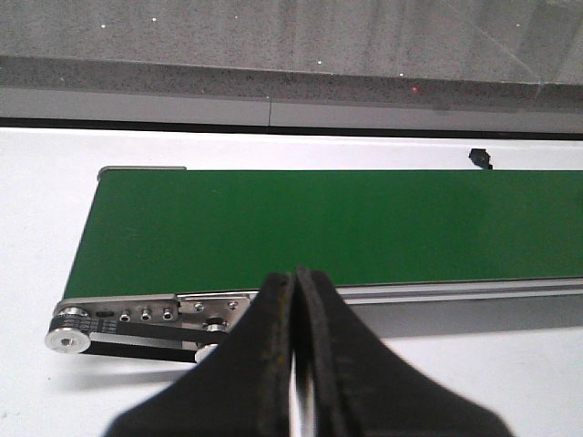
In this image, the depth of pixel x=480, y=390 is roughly 14.1 inches.
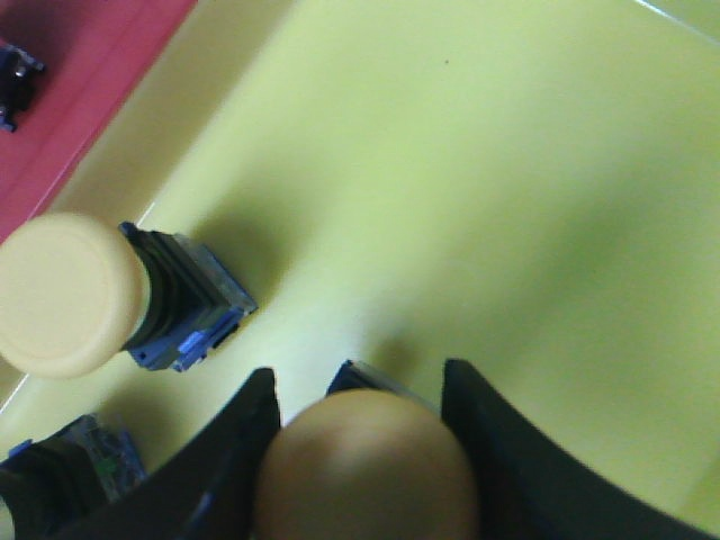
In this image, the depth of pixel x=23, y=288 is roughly 5.0 inches.
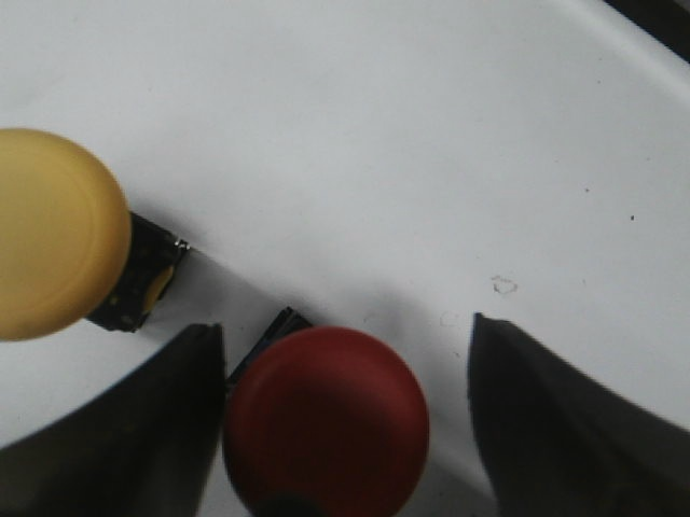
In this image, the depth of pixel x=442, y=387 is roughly 7.0 inches.
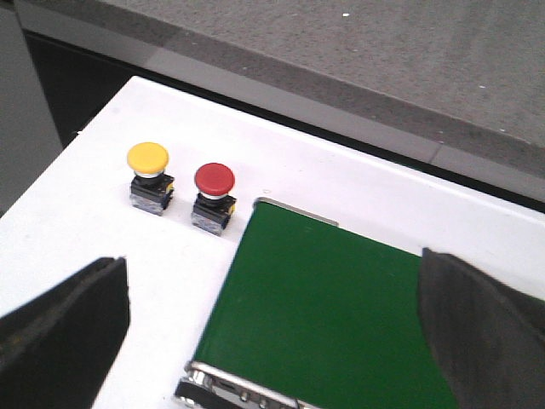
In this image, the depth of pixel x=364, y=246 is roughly 14.7 inches.
